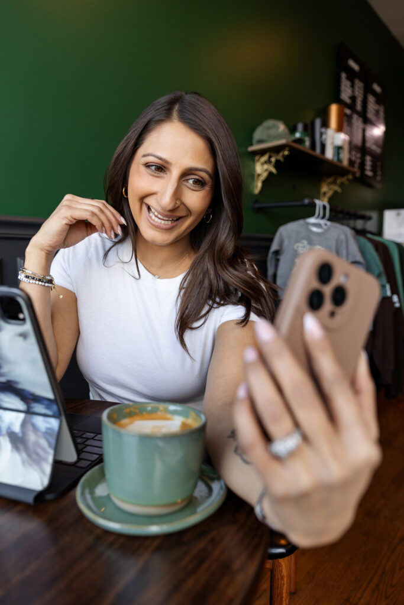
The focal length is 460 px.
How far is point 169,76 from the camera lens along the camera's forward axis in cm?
215

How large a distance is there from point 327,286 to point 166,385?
2.82 feet

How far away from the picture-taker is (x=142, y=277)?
1.30m

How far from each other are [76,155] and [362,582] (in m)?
1.89

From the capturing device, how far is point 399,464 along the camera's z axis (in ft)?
8.32

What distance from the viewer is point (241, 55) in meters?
2.64

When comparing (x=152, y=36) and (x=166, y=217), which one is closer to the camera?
(x=166, y=217)

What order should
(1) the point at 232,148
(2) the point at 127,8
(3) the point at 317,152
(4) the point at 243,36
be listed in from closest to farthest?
(1) the point at 232,148, (2) the point at 127,8, (4) the point at 243,36, (3) the point at 317,152

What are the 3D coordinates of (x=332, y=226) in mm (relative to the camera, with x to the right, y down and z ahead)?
(746, -436, 2635)

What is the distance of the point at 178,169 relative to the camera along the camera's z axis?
1180 millimetres

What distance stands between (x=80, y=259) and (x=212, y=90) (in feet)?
5.17

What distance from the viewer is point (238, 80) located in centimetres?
265

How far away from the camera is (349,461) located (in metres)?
0.39

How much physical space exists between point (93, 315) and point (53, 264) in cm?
20

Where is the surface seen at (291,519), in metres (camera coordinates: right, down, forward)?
(0.08, 0.20, 0.43)

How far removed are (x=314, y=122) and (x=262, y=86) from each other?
528mm

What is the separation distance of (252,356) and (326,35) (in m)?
3.77

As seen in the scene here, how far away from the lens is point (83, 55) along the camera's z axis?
176 cm

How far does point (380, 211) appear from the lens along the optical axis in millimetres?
4820

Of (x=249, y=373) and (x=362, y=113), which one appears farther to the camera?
(x=362, y=113)

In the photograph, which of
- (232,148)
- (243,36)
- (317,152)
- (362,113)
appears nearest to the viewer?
(232,148)

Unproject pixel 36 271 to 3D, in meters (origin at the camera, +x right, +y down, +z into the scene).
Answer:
(-0.42, -0.08, 1.15)

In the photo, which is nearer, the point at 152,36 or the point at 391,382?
the point at 152,36
